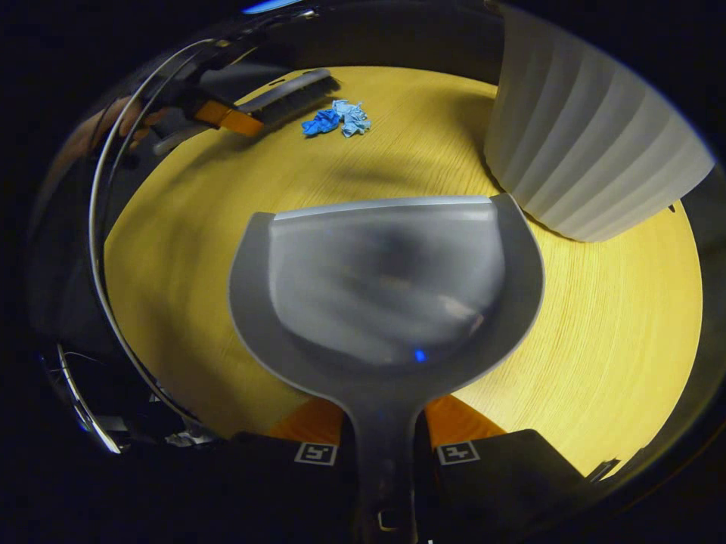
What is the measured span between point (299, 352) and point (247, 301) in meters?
0.048

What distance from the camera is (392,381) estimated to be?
0.118 m

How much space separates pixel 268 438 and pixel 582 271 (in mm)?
253

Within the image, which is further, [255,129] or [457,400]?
[255,129]

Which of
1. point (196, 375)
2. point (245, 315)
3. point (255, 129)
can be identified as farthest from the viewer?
point (255, 129)

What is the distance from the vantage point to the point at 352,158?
219mm

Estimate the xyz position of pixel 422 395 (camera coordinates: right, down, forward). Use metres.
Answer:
(0.027, 0.066, 0.097)

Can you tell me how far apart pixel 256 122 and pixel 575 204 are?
33.3 cm

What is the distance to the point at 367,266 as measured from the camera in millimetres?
157

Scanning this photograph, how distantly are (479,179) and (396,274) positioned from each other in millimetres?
139

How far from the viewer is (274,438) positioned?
63 mm

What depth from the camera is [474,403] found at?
0.435 ft

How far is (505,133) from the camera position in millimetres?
137

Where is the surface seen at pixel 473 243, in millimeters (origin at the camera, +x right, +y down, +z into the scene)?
(73, -22, 148)

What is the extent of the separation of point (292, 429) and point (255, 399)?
104 millimetres

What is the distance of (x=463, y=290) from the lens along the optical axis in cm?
14.2

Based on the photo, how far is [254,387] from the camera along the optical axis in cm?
15.9

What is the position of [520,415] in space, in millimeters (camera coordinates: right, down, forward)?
(116, 123, 120)

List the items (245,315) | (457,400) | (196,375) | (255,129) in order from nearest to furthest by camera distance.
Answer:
(457,400), (245,315), (196,375), (255,129)

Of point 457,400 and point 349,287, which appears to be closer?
point 457,400

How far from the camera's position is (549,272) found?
0.505ft

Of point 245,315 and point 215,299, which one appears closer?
point 245,315

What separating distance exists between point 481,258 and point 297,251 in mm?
126
